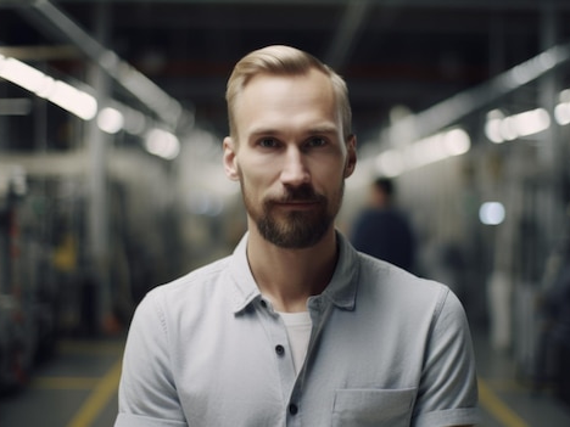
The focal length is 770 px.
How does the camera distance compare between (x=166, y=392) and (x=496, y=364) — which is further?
(x=496, y=364)

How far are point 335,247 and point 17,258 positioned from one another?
5.13 meters

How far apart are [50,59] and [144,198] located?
2.71 m

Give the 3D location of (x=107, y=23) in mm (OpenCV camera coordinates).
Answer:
(-1890, -2026, 8242)

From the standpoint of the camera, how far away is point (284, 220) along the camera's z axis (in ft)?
4.89

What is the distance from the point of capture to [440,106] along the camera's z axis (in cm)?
1248

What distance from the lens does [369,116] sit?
19.2 metres

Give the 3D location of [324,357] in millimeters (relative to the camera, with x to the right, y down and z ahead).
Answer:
(78, 283, 1523)

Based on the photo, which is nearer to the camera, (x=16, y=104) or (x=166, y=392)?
(x=166, y=392)

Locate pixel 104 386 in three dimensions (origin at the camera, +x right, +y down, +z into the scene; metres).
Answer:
(-1.46, 1.40, 6.26)

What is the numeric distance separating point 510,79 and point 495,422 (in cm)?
384

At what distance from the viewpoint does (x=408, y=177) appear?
46.5 ft

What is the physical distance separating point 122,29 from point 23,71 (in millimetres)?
6035

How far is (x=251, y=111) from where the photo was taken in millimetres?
1502

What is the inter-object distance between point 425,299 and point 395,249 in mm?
4189

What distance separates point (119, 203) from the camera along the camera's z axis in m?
9.53

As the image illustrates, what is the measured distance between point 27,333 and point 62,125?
4.58 m

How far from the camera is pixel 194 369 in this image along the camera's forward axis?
1512 mm

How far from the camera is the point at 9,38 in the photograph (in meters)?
6.88

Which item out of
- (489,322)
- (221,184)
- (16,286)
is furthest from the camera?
(221,184)

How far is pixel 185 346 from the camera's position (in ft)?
5.06

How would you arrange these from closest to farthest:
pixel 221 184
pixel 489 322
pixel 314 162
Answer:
pixel 314 162 < pixel 489 322 < pixel 221 184

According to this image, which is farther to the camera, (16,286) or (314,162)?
(16,286)
